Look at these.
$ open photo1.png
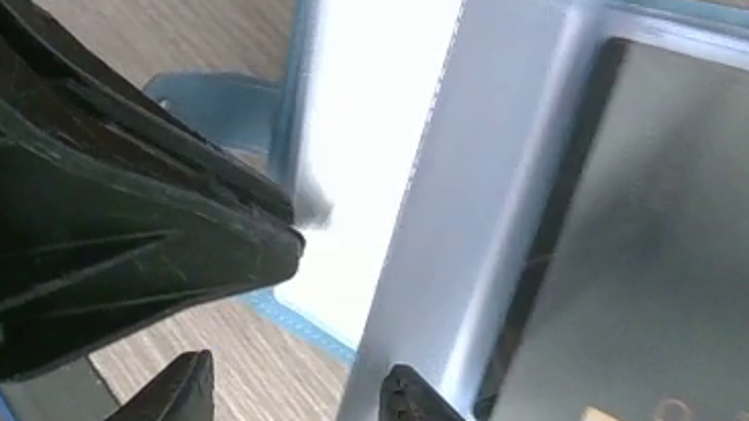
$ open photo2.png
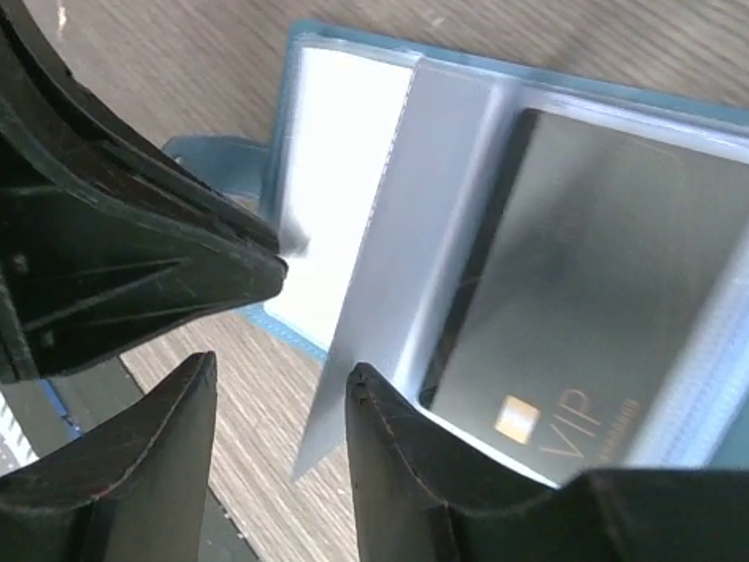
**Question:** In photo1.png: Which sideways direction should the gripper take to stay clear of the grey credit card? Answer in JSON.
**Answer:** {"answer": "left"}

